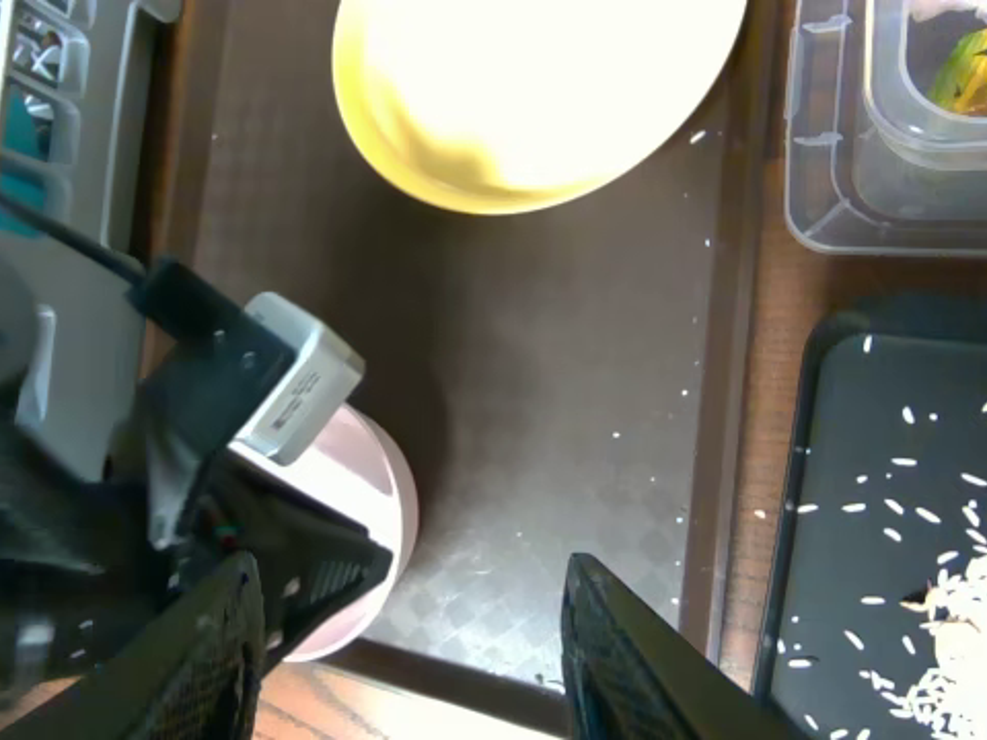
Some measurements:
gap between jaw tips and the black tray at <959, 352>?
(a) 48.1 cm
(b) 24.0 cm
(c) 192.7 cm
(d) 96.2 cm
(b)
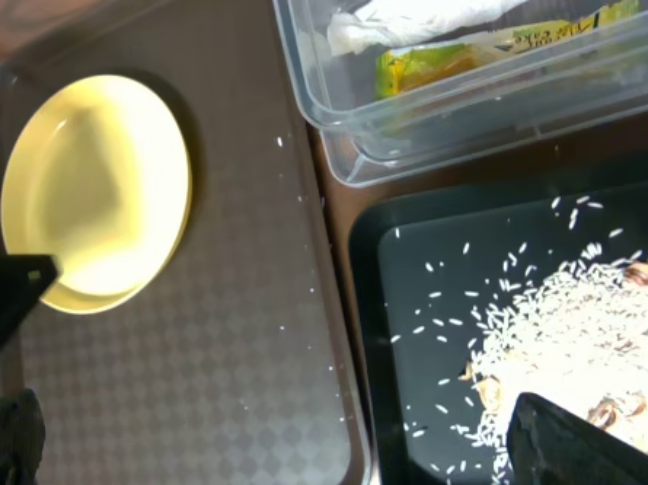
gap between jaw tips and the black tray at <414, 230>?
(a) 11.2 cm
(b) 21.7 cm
(b)
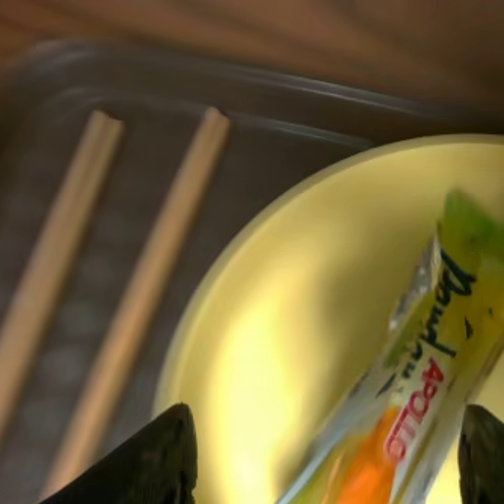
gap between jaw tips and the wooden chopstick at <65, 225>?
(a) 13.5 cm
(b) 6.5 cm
(a)
